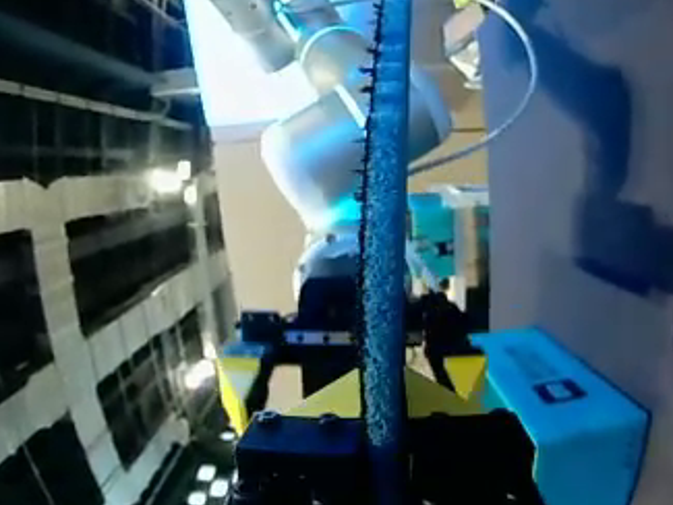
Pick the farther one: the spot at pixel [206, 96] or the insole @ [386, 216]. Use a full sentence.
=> Between the spot at pixel [206, 96] and the insole @ [386, 216], the object deeper in the scene is the spot at pixel [206, 96].
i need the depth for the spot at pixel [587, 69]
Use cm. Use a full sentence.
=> In this image, the depth of the spot at pixel [587, 69] is roughly 45.9 centimetres.
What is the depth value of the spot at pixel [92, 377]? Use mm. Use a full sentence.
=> The camera sees the spot at pixel [92, 377] at a depth of 4306 millimetres.
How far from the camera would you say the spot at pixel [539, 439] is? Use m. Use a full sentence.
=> The spot at pixel [539, 439] appears at a camera distance of 0.373 metres.
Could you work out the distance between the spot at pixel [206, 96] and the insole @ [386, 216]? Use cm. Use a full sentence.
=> Measured in 3D, the distance from the spot at pixel [206, 96] to the insole @ [386, 216] is 210.8 centimetres.
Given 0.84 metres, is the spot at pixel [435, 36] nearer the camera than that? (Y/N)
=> N
